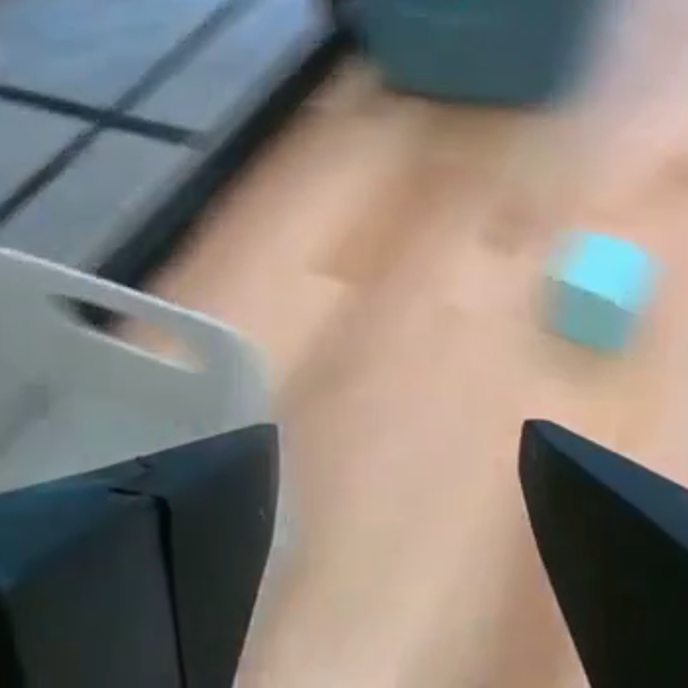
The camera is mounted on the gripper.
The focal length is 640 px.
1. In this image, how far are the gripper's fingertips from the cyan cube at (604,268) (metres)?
I'd put it at 0.163 m.
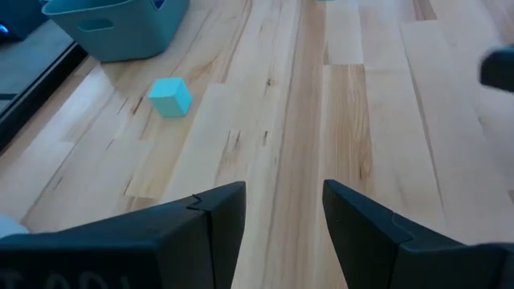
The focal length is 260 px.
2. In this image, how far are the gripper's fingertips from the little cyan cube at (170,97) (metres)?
I'd put it at 0.194 m.
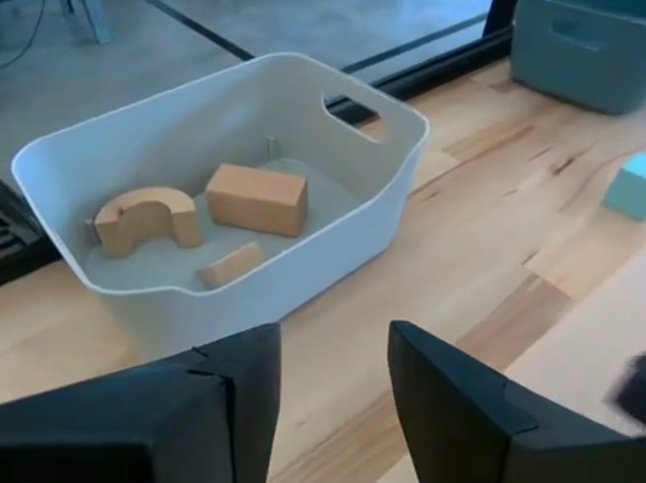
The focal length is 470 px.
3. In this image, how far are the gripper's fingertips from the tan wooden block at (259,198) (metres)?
I'd put it at 0.191 m.
